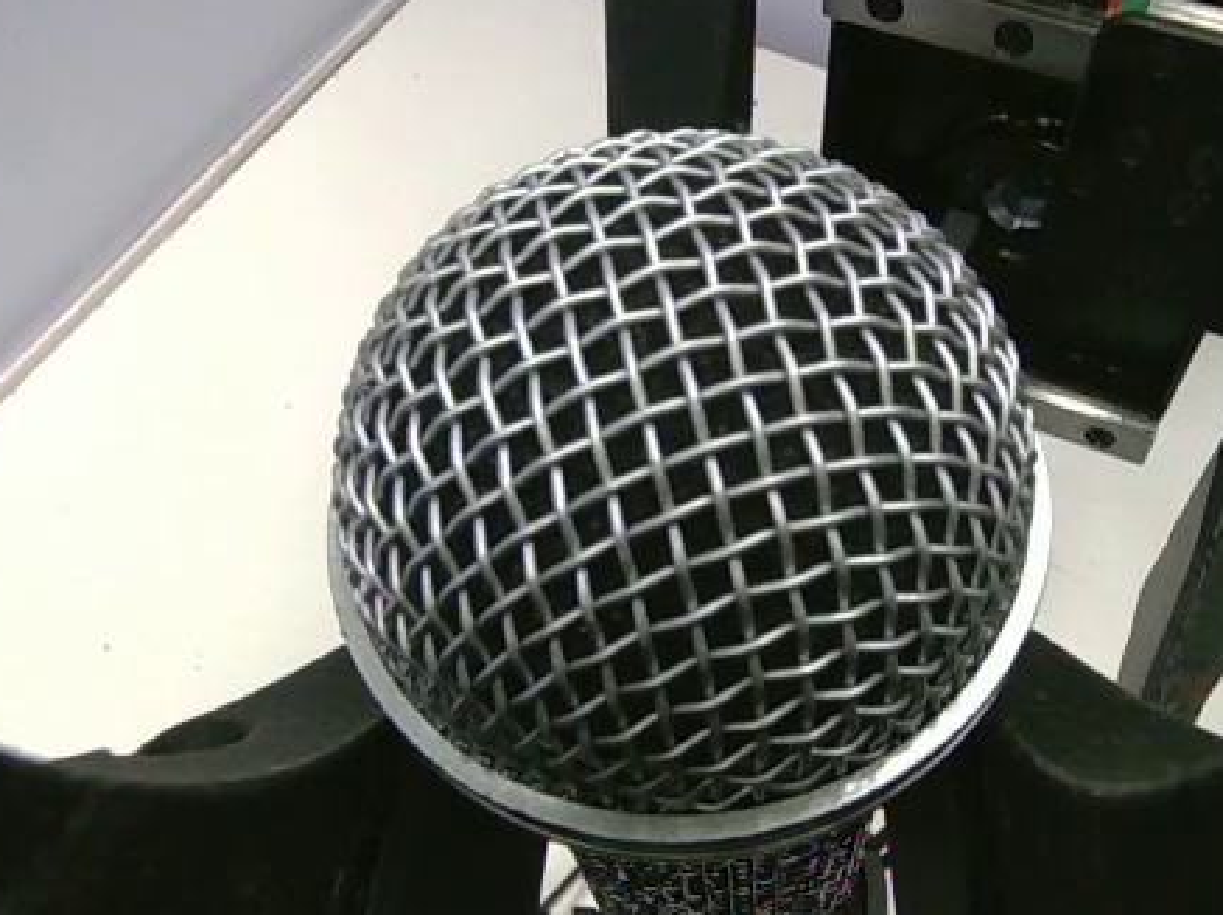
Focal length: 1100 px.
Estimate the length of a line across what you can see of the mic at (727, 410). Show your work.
True size ≈ 5.2 cm
Endpoints: (542, 833), (835, 164)
Size in pixels = √((835 − 542)² + (833 − 164)²) = 730 px
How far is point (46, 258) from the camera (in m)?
0.608
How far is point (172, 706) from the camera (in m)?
0.502
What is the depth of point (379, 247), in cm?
67.9
